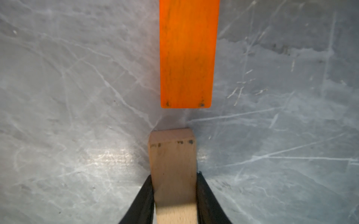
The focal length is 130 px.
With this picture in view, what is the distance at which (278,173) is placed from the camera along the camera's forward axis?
10.7 cm

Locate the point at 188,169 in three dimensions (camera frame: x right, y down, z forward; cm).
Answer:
(0.8, 3.5, 7.8)

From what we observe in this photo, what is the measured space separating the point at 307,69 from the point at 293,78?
0.010 meters

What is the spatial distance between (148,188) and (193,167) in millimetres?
31

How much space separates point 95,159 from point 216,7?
115 millimetres

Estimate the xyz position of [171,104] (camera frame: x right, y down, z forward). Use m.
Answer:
(-0.002, -0.003, 0.070)

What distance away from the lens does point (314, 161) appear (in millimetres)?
107

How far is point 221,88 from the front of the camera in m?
0.085

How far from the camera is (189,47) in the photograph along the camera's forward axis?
2.52 inches

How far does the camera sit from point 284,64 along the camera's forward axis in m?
0.085

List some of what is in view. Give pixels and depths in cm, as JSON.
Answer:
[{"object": "orange block", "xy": [187, 54], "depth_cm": 6.5}, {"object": "tan block", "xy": [173, 155], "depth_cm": 7.6}]

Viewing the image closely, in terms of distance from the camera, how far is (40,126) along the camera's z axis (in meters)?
0.082

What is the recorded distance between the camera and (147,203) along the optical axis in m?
0.072

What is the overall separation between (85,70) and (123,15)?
0.038m

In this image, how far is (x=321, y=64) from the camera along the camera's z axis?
0.286ft

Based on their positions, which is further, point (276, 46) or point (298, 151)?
point (298, 151)
